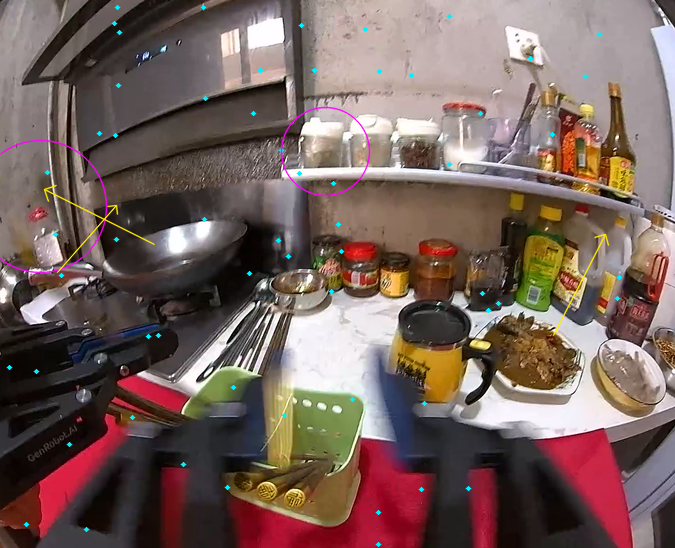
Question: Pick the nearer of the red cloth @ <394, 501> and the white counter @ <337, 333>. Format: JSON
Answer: {"answer": "red cloth"}

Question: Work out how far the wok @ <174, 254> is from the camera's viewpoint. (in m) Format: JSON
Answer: {"answer_m": 0.674}

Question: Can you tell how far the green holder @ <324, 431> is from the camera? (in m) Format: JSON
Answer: {"answer_m": 0.248}

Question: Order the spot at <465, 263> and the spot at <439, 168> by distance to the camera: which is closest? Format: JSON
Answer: {"answer": "spot at <439, 168>"}

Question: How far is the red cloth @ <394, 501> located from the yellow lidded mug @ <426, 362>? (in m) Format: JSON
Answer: {"answer_m": 0.160}

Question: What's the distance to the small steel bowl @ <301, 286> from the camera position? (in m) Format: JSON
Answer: {"answer_m": 0.622}

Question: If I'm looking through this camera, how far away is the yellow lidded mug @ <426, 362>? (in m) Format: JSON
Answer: {"answer_m": 0.291}

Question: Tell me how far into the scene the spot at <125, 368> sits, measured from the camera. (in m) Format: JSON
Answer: {"answer_m": 0.104}

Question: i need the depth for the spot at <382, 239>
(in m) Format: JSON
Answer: {"answer_m": 0.659}

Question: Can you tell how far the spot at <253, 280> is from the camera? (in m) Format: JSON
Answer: {"answer_m": 0.717}

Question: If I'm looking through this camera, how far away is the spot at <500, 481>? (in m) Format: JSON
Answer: {"answer_m": 0.060}

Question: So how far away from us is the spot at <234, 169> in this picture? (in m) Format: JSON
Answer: {"answer_m": 0.664}

